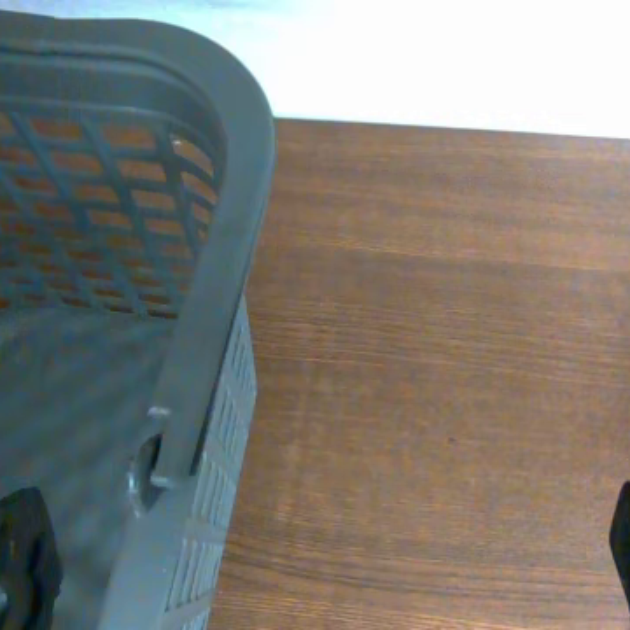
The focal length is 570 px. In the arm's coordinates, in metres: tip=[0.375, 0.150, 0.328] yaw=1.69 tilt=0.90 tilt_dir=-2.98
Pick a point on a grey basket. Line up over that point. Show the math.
Grey basket: pixel (111, 230)
Where the gripper would land: (357, 571)
Error right in the image ≈ -0.147 m
Error up in the image ≈ 0.185 m
Image right, in the arm's axes = (cos(yaw), sin(yaw)) = (cos(1.69), sin(1.69)) = (-0.119, 0.993)
Image up, in the arm's axes = (-sin(yaw), cos(yaw)) = (-0.993, -0.119)
Move = error right · image right + error up · image up = -0.147 · (-0.119, 0.993) + 0.185 · (-0.993, -0.119) = (-0.166, -0.168) m
Goal = tip + move = (0.375, 0.150) + (-0.166, -0.168) = (0.209, -0.018) m
Distance to move = √((-0.166)² + (-0.168)²) = 0.236 m
Lined up already (within 0.02 m)? 0.236 ≥ 0.02, so no
